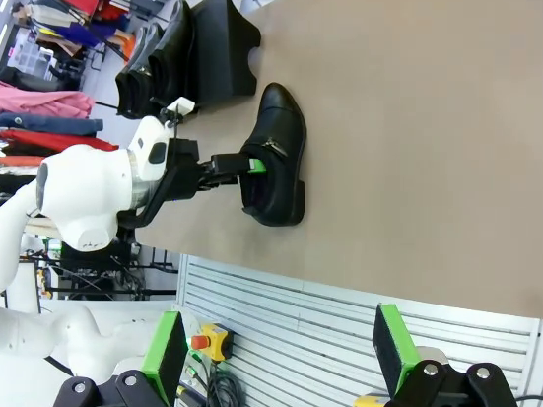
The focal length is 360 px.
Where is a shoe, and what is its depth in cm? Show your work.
Location: (272, 196)
Edges: (246, 153), (301, 155)
Size in pixels = sqrt((301 - 246)^2 + (155 - 153)^2) = 55 px
True size: about 9.1 cm
Distance from the camera = focal length * true size / size in pixels = 360 * 9.1 / 55 = 59.6 cm
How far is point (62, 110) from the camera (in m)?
1.780
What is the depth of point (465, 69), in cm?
42.1
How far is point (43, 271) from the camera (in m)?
2.700
